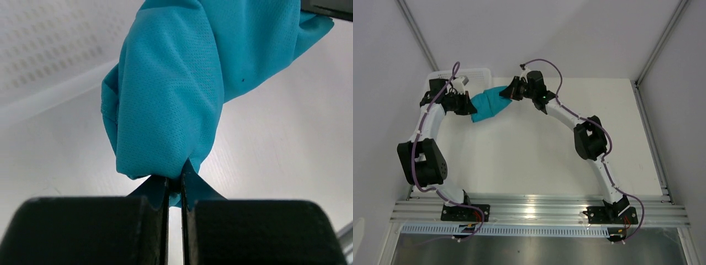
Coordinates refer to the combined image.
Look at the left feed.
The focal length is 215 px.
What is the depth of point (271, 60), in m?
0.138
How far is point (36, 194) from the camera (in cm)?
25.8
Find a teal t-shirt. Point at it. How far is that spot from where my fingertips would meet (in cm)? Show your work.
Where the fingertips would meet: pixel (173, 156), depth ≈ 14.9 cm
Teal t-shirt: pixel (171, 93), depth ≈ 10.9 cm
Ahead = object depth − fingertip depth = 10.9 − 14.9 = -4.0 cm
Right of the fingertips ≈ -0.1 cm
Down from the fingertips ≈ -3.7 cm
Total distance = √(ahead² + right² + down²) = √((-4.0)² + (-0.1)² + (-3.7)²) = 5.4 cm
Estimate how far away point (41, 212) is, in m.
0.033
